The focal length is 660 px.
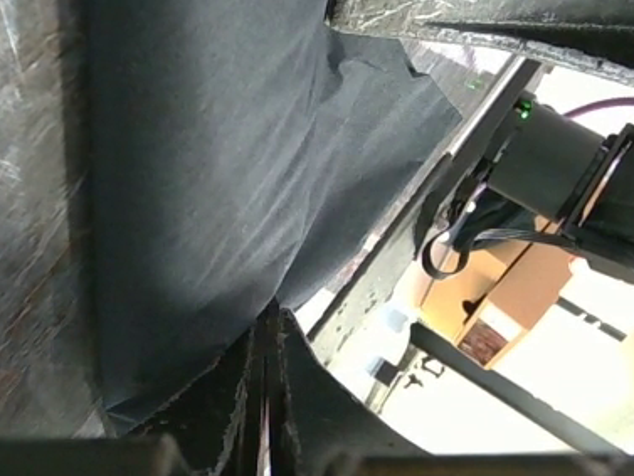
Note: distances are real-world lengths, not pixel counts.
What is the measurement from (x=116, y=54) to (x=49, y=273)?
0.034 metres

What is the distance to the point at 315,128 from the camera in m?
0.117

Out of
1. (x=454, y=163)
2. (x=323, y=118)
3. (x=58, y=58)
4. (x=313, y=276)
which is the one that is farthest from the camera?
(x=454, y=163)

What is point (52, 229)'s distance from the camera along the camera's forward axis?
81 millimetres

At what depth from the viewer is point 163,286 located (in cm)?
9.6

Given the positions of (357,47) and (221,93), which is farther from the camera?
(357,47)

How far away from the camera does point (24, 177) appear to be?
71 millimetres

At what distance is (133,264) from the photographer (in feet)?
0.296

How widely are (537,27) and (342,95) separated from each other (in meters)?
0.035

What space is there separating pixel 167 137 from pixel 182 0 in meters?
0.017

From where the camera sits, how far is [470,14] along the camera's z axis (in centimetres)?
10.5

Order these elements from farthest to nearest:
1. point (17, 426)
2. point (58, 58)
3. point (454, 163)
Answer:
point (454, 163) > point (17, 426) > point (58, 58)

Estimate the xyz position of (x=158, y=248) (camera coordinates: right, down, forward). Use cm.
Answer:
(-2.2, 0.1, 8.9)

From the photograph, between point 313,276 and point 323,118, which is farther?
point 313,276

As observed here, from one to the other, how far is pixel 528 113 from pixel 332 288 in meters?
0.217

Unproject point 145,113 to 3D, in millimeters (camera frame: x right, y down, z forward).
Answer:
(-19, -14, 72)

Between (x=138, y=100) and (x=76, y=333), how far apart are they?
4.7 centimetres

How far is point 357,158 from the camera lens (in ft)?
0.486

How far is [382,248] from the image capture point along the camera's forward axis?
0.335 m

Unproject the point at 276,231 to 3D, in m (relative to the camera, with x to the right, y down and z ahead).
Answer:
(-0.007, -0.001, 0.117)

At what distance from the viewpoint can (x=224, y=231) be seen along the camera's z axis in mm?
99

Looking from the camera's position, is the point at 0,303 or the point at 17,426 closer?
the point at 0,303

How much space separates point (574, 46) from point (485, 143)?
1.002 ft
